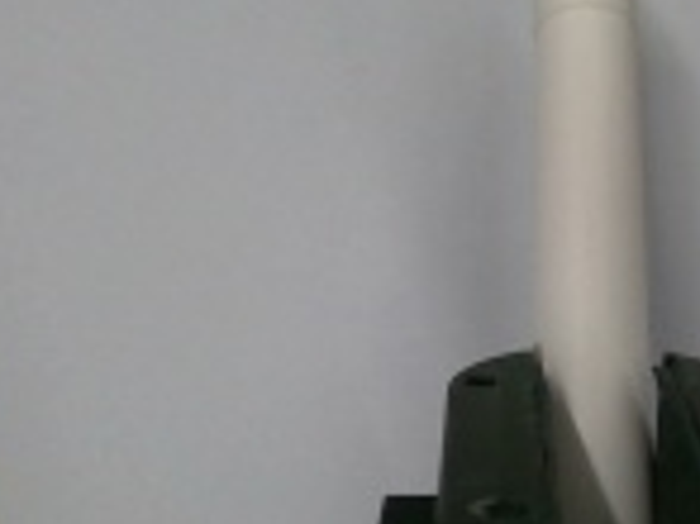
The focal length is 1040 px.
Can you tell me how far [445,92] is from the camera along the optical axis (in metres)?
0.162

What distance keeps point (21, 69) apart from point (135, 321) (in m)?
0.050

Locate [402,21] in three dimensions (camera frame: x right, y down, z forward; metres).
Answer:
(0.009, -0.038, 0.169)

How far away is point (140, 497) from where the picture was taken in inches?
5.65

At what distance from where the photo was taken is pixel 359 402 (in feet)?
0.471

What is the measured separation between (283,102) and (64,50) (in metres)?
0.038

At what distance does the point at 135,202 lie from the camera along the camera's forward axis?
0.163m

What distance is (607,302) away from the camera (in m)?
0.091

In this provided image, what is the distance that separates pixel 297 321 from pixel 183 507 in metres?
0.030

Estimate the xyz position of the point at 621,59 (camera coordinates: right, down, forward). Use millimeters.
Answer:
(27, -20, 103)

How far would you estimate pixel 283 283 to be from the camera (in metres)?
0.153

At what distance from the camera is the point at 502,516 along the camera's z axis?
72mm

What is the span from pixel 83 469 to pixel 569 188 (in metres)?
0.084

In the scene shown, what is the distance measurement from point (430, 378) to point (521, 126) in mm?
42

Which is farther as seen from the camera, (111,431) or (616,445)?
(111,431)

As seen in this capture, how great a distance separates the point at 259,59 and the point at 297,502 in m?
0.071

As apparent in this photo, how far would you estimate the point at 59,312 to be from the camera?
0.158 m

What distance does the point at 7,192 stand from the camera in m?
0.168

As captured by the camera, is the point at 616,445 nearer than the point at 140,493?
Yes

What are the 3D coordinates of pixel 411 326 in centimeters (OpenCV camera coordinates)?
(0.9, 0.9, 14.7)

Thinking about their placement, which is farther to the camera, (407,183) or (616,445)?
(407,183)
